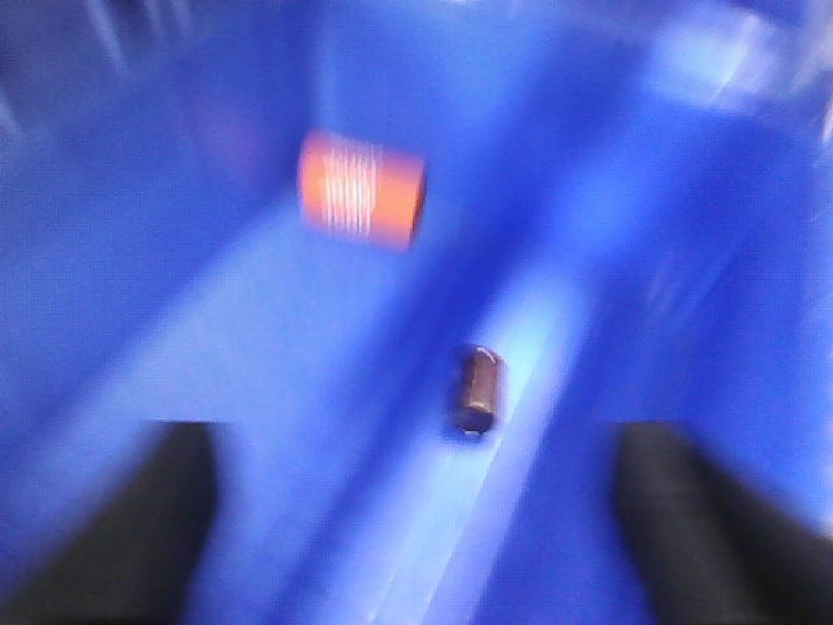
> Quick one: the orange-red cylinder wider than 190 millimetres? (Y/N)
N.
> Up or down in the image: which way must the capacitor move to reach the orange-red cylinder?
Up.
